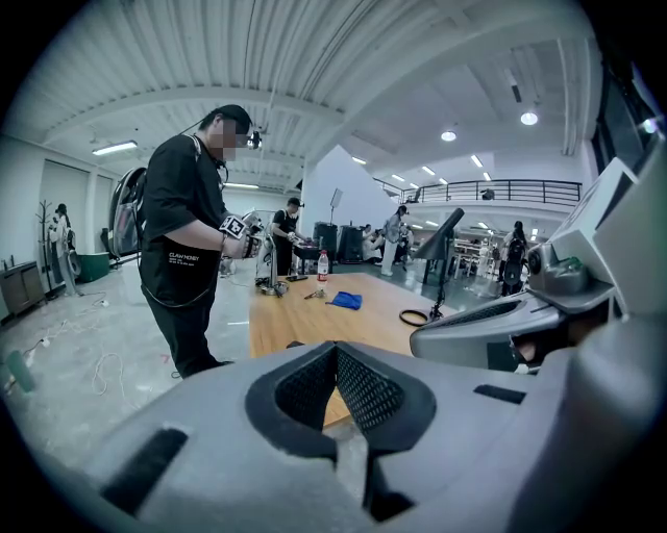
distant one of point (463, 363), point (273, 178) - point (273, 178)
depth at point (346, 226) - 3.94 metres
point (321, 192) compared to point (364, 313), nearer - point (364, 313)
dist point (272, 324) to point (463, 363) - 0.57 metres
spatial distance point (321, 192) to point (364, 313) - 3.56 metres
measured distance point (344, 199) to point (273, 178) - 2.64 metres
